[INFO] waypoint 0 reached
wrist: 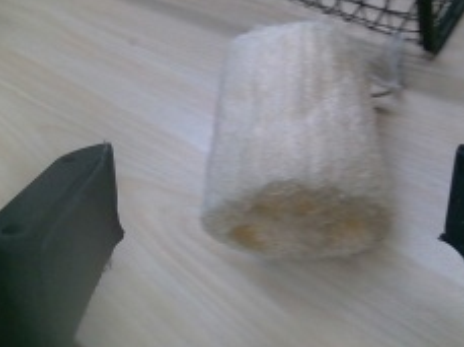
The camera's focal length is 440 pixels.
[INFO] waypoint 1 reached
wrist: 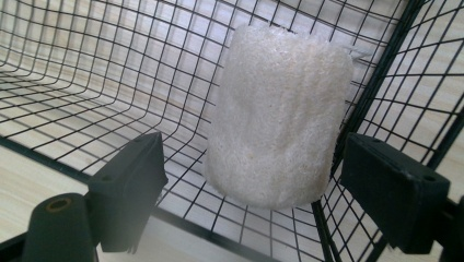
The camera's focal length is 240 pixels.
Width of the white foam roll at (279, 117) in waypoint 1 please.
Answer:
5.5 cm, roughly.
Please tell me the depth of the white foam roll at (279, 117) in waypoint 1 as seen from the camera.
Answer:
About 9.8 cm.
